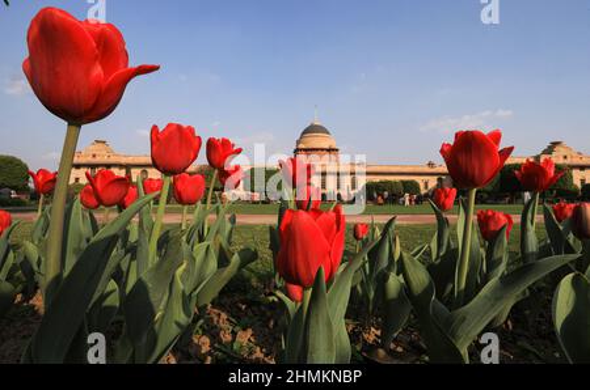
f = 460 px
[INFO] gripper opening for the red tulip at [78, 66]: 6.3cm
[INFO] the green stem at [59, 213] - width: 0.8cm
